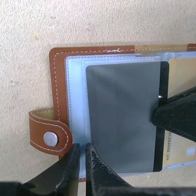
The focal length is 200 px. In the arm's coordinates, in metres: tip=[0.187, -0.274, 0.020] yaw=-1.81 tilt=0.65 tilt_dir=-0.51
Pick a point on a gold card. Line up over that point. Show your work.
Gold card: at (189, 76)
Going straight down, the gripper lands at: (80, 143)
Error right in the image ~ 0.079 m
Error up in the image ~ 0.052 m
Image right, in the arm's axes = (cos(yaw), sin(yaw)) = (cos(-1.81), sin(-1.81)) = (-0.237, -0.972)
Image up, in the arm's axes = (-sin(yaw), cos(yaw)) = (0.972, -0.237)
Move = error right * image right + error up * image up = 0.079 * (-0.237, -0.972) + 0.052 * (0.972, -0.237) = (0.032, -0.089) m
New position = tip + move = (0.187, -0.274) + (0.032, -0.089) = (0.219, -0.363) m
Distance to move = sqrt(0.032**2 + (-0.089)**2) = 0.095 m
Already lined up (within 0.02 m)? 0.095 >= 0.02, so no
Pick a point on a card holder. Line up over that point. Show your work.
Card holder: at (59, 76)
Going straight down, the gripper lands at: (80, 143)
Error right in the image ~ -0.016 m
Error up in the image ~ 0.052 m
Image right, in the arm's axes = (cos(yaw), sin(yaw)) = (cos(-1.81), sin(-1.81)) = (-0.237, -0.972)
Image up, in the arm's axes = (-sin(yaw), cos(yaw)) = (0.972, -0.237)
Move = error right * image right + error up * image up = -0.016 * (-0.237, -0.972) + 0.052 * (0.972, -0.237) = (0.054, 0.003) m
New position = tip + move = (0.187, -0.274) + (0.054, 0.003) = (0.241, -0.271) m
Distance to move = sqrt(0.054**2 + 0.003**2) = 0.054 m
Already lined up (within 0.02 m)? 0.054 >= 0.02, so no
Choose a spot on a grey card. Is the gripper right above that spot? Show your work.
Grey card: at (122, 118)
Going straight down, the gripper lands at: (80, 143)
Error right in the image ~ 0.029 m
Error up in the image ~ 0.022 m
Image right, in the arm's axes = (cos(yaw), sin(yaw)) = (cos(-1.81), sin(-1.81)) = (-0.237, -0.972)
Image up, in the arm's axes = (-sin(yaw), cos(yaw)) = (0.972, -0.237)
Move = error right * image right + error up * image up = 0.029 * (-0.237, -0.972) + 0.022 * (0.972, -0.237) = (0.015, -0.033) m
New position = tip + move = (0.187, -0.274) + (0.015, -0.033) = (0.202, -0.307) m
Distance to move = sqrt(0.015**2 + (-0.033)**2) = 0.036 m
Lined up (within 0.02 m)? 0.036 >= 0.02, so no
